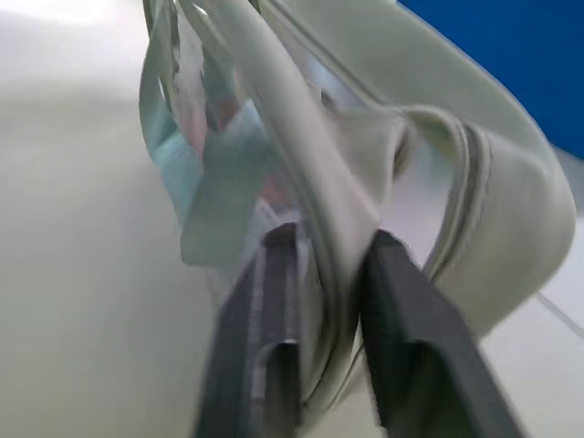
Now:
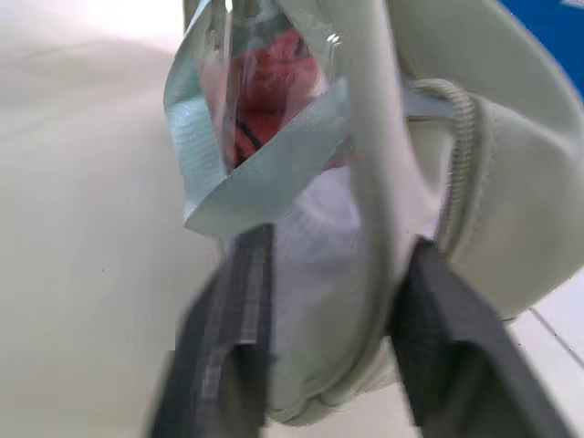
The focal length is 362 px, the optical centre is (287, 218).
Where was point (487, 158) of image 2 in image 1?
moved
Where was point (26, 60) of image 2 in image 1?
[28, 118]
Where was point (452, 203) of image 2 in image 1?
moved
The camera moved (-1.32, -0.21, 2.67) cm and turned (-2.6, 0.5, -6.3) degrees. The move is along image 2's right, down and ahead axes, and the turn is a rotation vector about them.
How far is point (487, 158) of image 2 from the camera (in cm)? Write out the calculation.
In image 1: it moved, so can't triangulate
Depth by eye ≈ 8.2 cm
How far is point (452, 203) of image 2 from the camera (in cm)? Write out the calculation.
In image 1: it moved, so can't triangulate
Depth by eye ≈ 8.4 cm
